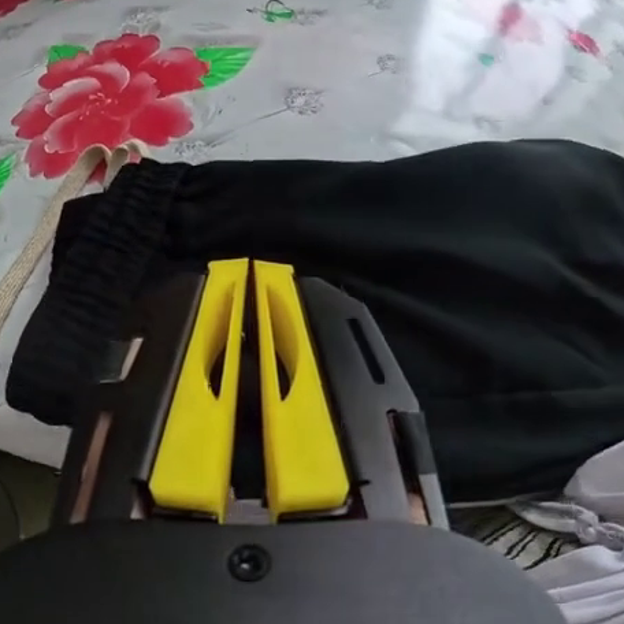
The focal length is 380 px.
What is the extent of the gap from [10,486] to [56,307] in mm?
692

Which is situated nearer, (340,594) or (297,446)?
(340,594)

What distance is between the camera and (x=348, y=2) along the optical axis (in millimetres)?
380

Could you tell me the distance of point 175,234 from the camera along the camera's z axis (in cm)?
22.7

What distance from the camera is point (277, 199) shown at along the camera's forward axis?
24.0 centimetres

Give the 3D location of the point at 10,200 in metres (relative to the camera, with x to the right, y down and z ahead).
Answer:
(-0.265, -0.093, 0.261)

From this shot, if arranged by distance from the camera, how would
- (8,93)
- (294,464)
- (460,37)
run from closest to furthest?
(294,464) < (8,93) < (460,37)

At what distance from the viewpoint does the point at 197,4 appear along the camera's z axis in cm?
34.8

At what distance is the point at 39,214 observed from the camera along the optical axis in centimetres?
26.2

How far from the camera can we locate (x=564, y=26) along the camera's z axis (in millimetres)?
445

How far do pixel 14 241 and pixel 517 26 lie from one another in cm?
67.6

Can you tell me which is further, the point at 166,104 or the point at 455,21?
the point at 455,21

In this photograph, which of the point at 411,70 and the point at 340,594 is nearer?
the point at 340,594

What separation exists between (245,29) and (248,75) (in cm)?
8.2

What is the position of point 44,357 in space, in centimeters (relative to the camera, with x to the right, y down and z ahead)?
(-13.7, 2.8, 16.9)

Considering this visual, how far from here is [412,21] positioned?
1.258ft

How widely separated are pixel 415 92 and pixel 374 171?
0.563 ft

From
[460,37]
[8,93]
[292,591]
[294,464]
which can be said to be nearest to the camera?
[292,591]

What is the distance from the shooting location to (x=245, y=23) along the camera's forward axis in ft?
1.135

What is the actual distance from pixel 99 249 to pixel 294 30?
1.079ft

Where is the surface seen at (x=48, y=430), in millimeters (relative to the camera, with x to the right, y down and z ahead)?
(-178, 88, 221)

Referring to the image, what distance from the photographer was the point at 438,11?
1.308ft

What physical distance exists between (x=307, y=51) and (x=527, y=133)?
251 mm
